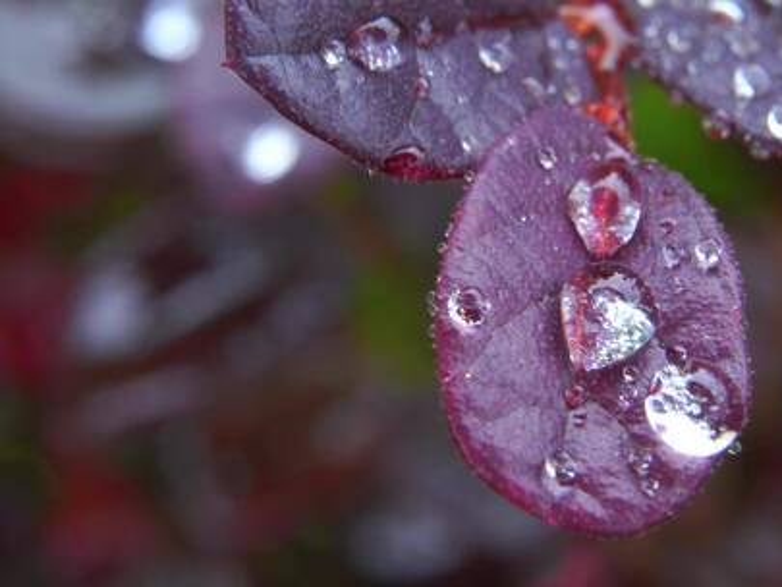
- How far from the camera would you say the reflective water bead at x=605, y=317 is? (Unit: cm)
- The depth is 11.6 centimeters.
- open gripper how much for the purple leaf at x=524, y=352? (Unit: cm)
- 1.7 centimeters or so.
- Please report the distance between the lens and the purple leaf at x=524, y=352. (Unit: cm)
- The depth is 11.4 centimeters.
